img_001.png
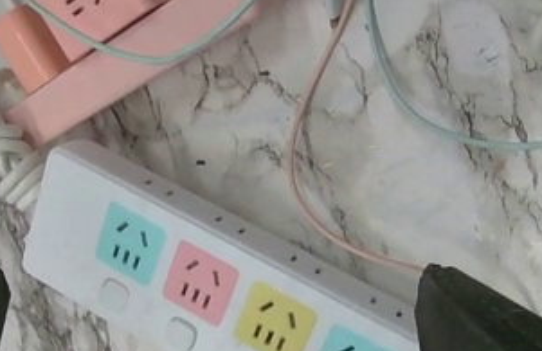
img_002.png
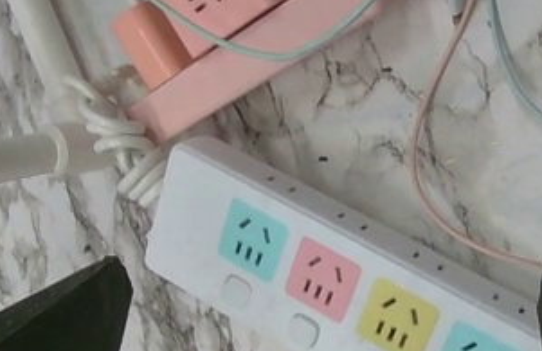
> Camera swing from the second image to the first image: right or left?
Right.
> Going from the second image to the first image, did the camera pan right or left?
Right.
